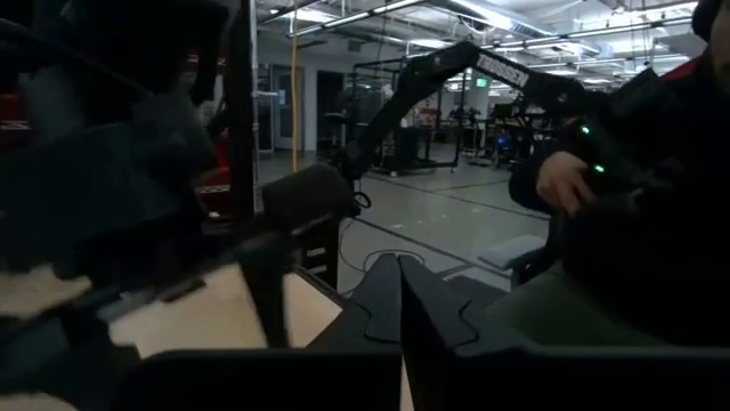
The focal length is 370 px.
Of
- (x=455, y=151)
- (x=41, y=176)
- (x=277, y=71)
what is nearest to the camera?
(x=41, y=176)

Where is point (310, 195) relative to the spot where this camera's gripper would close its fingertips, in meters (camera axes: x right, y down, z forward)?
(-0.037, -0.025, 0.065)

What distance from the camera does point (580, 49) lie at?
5.262 meters

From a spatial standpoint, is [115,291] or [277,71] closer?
[115,291]

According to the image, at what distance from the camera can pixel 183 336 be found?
1.255 ft

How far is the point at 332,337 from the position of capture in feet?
0.198

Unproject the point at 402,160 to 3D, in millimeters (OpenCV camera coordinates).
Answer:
(510, -715, 5465)

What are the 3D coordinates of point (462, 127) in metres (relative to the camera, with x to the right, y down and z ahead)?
(1.435, -1.231, 5.573)

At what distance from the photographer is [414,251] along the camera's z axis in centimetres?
277.0

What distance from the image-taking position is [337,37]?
524.0cm

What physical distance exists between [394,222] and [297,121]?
7.438 feet

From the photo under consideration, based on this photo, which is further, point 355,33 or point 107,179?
point 355,33

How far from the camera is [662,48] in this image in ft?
14.674

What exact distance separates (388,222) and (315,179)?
337.3cm

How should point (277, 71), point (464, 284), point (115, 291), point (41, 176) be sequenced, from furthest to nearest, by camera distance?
point (277, 71) > point (464, 284) > point (115, 291) > point (41, 176)

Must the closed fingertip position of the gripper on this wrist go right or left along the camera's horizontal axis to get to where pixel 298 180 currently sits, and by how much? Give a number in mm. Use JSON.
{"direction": "left", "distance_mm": 43}

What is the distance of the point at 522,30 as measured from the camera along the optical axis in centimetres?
537.1

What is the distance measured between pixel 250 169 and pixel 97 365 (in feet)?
1.882

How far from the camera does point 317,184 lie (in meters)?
0.176

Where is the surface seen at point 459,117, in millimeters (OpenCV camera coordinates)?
(1373, -1376, 5529)

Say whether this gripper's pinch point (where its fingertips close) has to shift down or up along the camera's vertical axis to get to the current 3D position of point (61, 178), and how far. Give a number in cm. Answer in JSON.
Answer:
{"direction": "up", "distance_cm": 2.9}

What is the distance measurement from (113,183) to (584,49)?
6.449 m

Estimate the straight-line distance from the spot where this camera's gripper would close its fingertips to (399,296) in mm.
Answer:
32

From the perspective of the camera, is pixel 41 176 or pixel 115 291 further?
pixel 115 291

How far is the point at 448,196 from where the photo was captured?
467.2 centimetres

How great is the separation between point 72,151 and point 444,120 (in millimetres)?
5676

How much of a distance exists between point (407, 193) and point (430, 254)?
6.882ft
